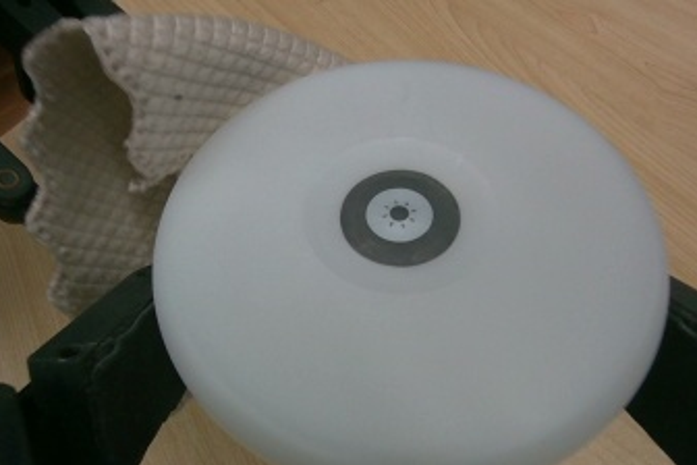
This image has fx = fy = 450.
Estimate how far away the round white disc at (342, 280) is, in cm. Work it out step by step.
Real size ~ 7.7 cm
Endpoints: (154, 280), (666, 280)
Size in pixels = 666 - 154 = 512 px
Distance from the camera = focal length * real size / size in pixels = 450 * 7.7 / 512 = 6.8 cm
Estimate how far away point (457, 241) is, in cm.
6.8
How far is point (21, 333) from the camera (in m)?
0.201
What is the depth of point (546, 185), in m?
0.072
